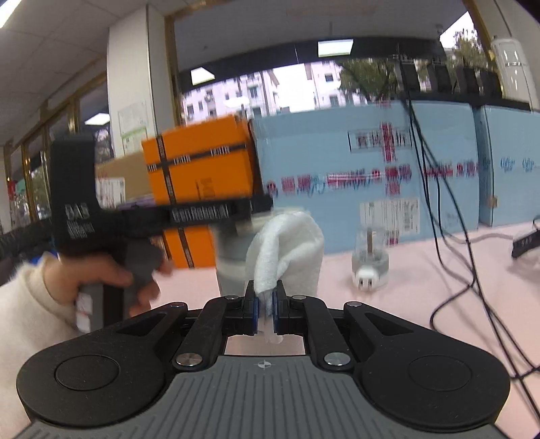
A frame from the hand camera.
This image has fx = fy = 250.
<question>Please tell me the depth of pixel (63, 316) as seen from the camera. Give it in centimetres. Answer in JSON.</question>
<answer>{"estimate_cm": 14}</answer>
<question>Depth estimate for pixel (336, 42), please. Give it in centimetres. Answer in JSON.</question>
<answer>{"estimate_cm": 292}</answer>
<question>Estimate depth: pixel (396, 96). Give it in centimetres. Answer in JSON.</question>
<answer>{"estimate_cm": 42}</answer>
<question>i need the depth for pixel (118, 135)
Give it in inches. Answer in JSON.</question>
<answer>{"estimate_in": 74}</answer>
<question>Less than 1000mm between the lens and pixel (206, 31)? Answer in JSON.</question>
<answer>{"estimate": false}</answer>
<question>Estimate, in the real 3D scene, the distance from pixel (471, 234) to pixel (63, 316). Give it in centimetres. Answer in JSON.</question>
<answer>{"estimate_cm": 68}</answer>
